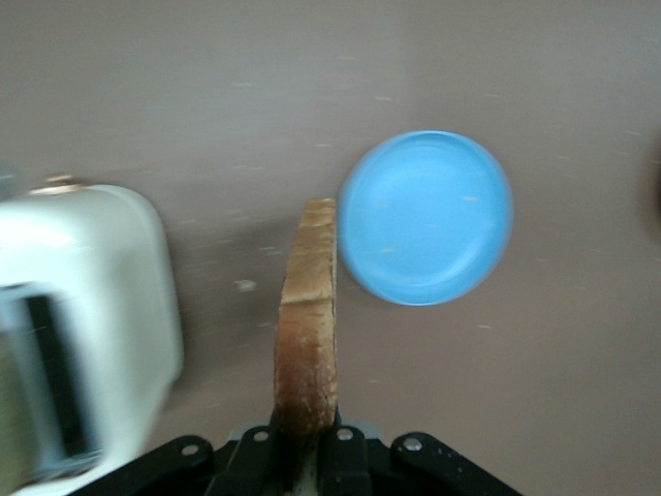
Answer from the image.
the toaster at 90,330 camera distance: 274 millimeters
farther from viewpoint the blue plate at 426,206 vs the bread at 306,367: the blue plate
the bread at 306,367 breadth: 16 millimeters
